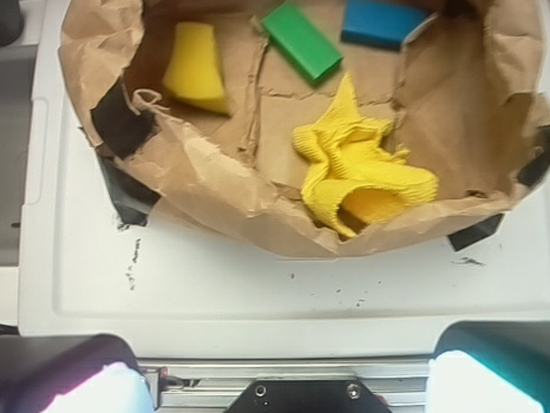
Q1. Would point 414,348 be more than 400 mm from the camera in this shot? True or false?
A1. false

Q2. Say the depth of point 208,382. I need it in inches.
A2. It's roughly 10 in from the lens.

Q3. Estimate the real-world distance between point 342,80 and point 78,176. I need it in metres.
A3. 0.21 m

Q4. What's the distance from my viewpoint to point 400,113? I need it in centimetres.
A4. 28 cm from the camera.

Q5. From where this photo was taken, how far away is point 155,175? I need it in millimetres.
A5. About 171 mm.

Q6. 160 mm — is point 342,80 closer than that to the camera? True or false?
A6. false

